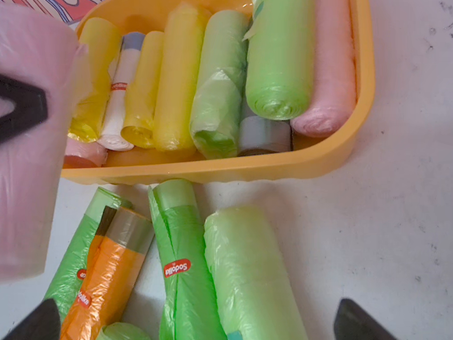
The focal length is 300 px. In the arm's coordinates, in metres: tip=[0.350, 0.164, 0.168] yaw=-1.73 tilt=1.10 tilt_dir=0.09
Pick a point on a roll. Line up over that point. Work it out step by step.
Roll: at (5, 156)
Where the gripper would land: (283, 336)
Gap right in the picture ≈ -0.092 m
Gap up in the picture ≈ 0.065 m
Picture right, in the arm's axes = (cos(yaw), sin(yaw)) = (cos(-1.73), sin(-1.73)) = (-0.159, -0.987)
Picture up, in the arm's axes = (-sin(yaw), cos(yaw)) = (0.987, -0.159)
Move = gap right * picture right + gap up * picture up = -0.092 * (-0.159, -0.987) + 0.065 * (0.987, -0.159) = (0.079, 0.080) m
Target = tip + move = (0.350, 0.164) + (0.079, 0.080) = (0.429, 0.244) m
Length of the move = sqrt(0.079^2 + 0.080^2) = 0.112 m
Lined up before moving (within 0.02 m)? 0.112 >= 0.02, so no
